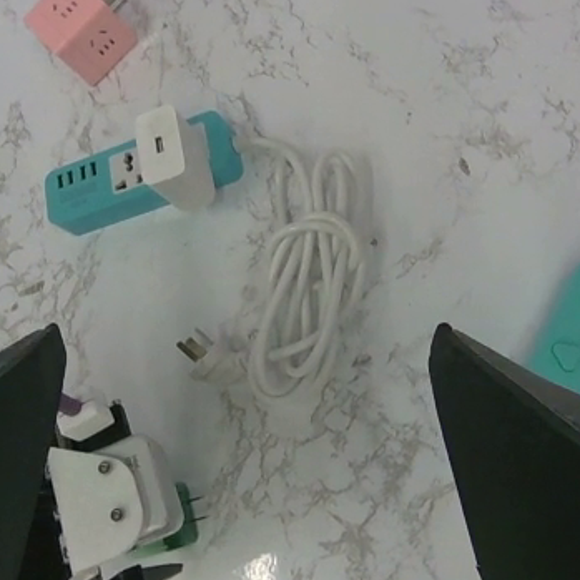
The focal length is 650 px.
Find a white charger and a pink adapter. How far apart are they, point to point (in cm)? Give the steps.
White charger: pixel (173, 145), depth: about 42.9 cm
Pink adapter: pixel (77, 24), depth: about 52.6 cm
Gap in the image plane: about 14.6 cm
Depth gap = 52.6 - 42.9 = 9.7 cm
Distance = sqrt(gap in the image plane^2 + depth gap^2) = sqrt(14.6^2 + 9.7^2) = 17.5 cm
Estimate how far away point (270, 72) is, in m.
0.521
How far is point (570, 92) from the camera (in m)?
0.436
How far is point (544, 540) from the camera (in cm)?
9.2
